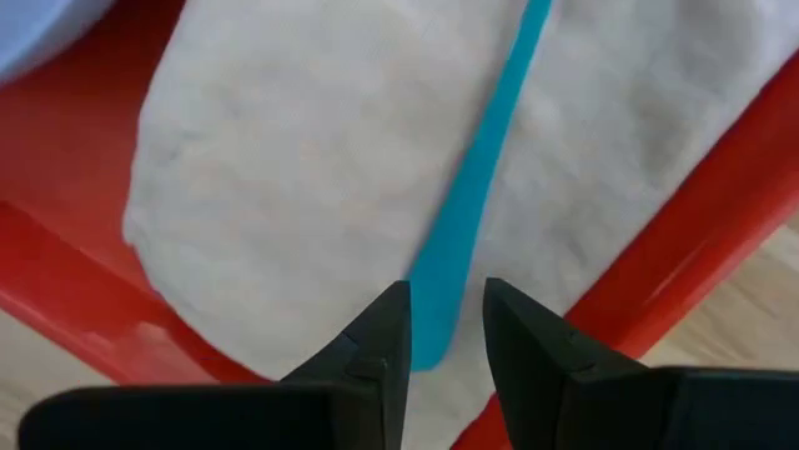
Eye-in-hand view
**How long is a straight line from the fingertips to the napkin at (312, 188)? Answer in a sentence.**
The straight-line distance between the gripper tips and the napkin at (312, 188) is 4.6 centimetres.

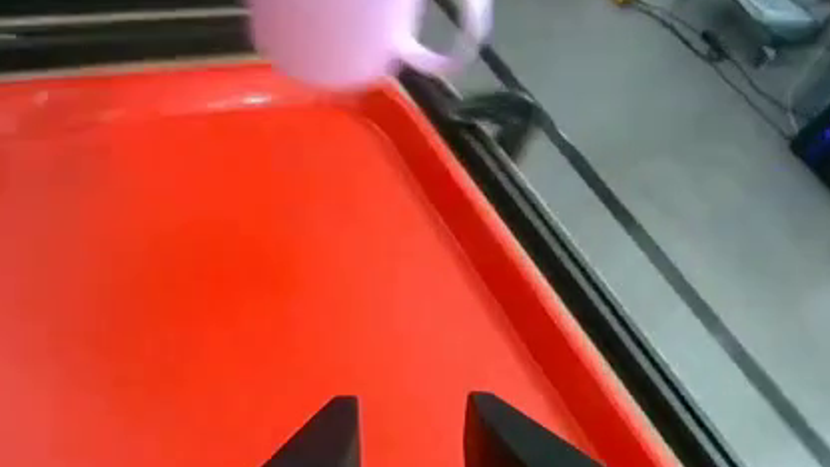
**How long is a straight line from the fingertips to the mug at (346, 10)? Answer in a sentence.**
The straight-line distance between the gripper tips and the mug at (346, 10) is 22.4 centimetres.

